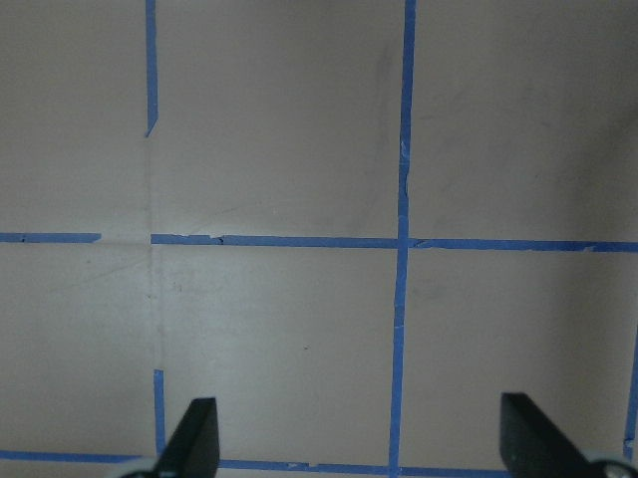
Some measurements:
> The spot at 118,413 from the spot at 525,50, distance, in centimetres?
roughly 54.5 cm
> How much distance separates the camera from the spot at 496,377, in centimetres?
Close to 46.7 cm.
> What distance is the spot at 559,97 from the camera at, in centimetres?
Around 43.1 cm.
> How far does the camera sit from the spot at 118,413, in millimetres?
That's 490 mm.
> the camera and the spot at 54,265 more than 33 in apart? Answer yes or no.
no
